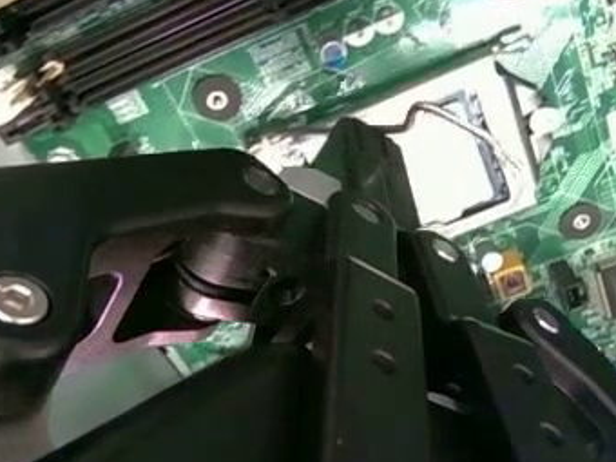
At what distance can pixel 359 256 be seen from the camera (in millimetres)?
106

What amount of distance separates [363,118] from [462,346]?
0.296ft

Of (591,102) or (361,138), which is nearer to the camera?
(361,138)

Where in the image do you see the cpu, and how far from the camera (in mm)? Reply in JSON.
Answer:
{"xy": [457, 158], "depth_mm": 183}

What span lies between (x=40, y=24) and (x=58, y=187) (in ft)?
0.28

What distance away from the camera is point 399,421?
0.08m

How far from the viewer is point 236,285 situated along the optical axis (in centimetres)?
11.4

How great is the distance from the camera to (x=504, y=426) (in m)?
0.08

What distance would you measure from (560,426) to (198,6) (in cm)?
11.6

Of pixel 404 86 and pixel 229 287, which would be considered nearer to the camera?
pixel 229 287

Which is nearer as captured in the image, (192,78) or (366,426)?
(366,426)

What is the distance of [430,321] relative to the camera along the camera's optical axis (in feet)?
0.35

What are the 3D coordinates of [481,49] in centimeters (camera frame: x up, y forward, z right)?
(4.4, 17.2, 4.2)

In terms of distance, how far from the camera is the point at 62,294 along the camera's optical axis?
3.00 inches

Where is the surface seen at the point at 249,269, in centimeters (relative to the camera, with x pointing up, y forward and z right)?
(-0.6, 11.3, -0.9)

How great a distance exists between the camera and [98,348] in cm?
9.8

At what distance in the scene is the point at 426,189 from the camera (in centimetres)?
18.8
